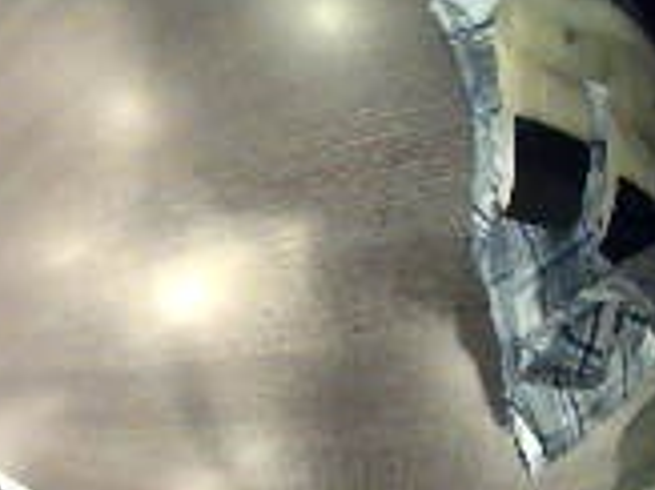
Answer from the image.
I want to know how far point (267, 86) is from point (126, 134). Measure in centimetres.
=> The distance is about 7.8cm.
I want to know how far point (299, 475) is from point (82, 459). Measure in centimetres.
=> The distance is about 21.4cm.
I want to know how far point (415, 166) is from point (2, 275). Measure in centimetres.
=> The distance is about 29.9cm.
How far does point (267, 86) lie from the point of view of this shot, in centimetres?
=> I'd estimate 13.2cm.
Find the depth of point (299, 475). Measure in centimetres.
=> I'd estimate 14.8cm.
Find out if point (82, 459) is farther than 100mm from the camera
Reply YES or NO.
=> YES
